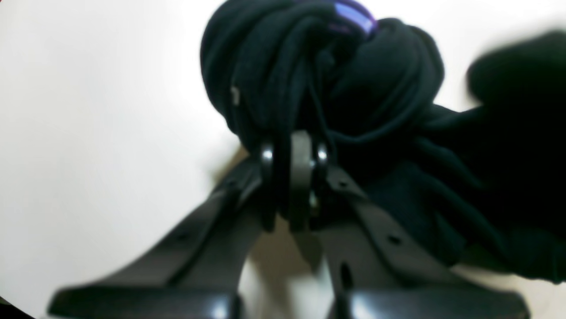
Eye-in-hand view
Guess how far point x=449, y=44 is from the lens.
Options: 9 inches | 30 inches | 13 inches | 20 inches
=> 9 inches
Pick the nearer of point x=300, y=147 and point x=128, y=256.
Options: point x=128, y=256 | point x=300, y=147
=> point x=300, y=147
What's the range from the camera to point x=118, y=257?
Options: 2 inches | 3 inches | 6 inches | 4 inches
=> 6 inches
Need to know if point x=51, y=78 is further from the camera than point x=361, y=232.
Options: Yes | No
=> Yes
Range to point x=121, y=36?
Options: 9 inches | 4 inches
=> 9 inches
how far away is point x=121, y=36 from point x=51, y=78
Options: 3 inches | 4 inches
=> 3 inches
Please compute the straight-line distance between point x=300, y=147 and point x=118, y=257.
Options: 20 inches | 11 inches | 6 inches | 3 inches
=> 6 inches
